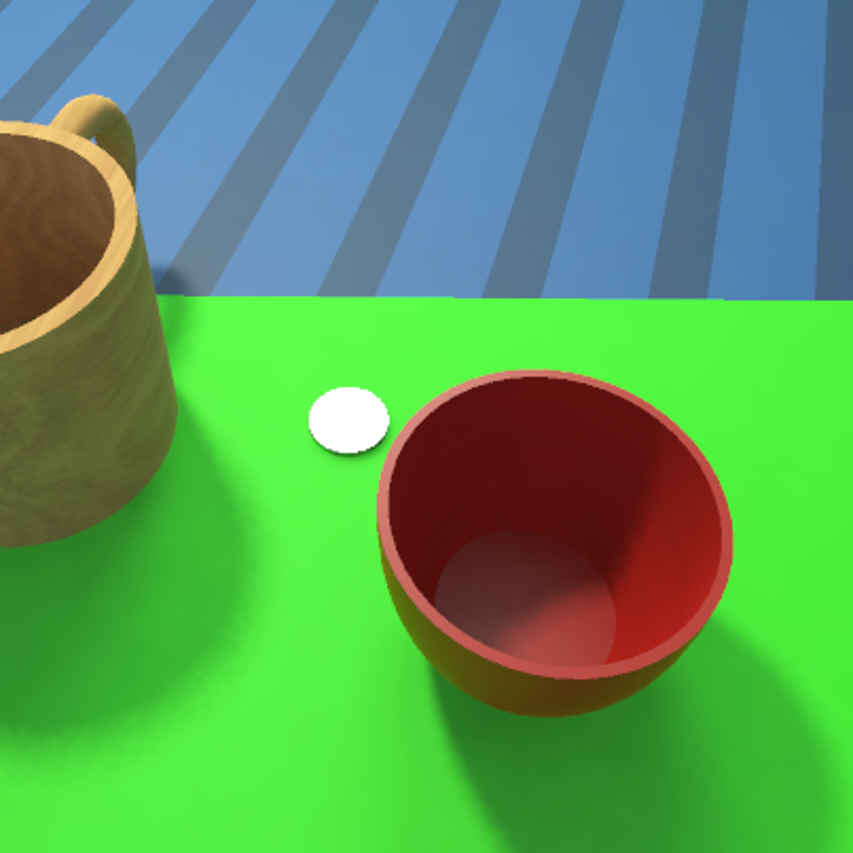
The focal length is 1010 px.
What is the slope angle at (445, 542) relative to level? 61°
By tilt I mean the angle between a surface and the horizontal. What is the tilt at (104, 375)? 89°
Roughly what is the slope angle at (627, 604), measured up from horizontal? 61°
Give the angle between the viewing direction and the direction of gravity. 35°
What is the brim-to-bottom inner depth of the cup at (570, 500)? 4.3 cm
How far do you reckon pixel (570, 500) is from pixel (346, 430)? 5.9 cm
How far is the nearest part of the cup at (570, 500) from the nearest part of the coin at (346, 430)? 3.0 cm
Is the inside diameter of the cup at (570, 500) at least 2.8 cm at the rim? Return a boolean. True
